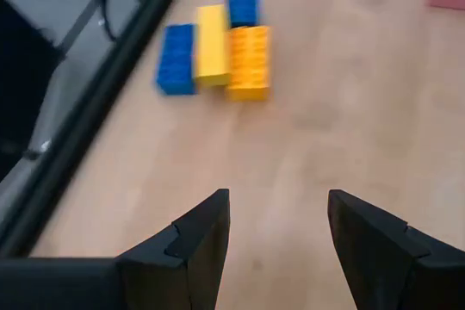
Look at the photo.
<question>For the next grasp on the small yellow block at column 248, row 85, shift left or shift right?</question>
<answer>left</answer>
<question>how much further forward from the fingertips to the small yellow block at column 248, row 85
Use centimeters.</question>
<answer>13.6</answer>
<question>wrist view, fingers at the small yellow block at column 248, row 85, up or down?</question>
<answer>up</answer>
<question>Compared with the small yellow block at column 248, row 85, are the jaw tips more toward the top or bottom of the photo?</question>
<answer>bottom</answer>
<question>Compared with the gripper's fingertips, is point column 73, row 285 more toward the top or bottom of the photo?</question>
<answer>bottom</answer>
